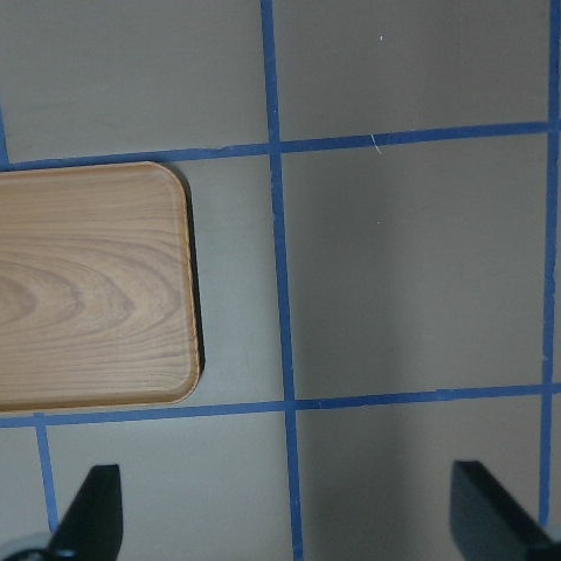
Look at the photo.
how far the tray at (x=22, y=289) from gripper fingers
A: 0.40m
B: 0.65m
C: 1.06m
A

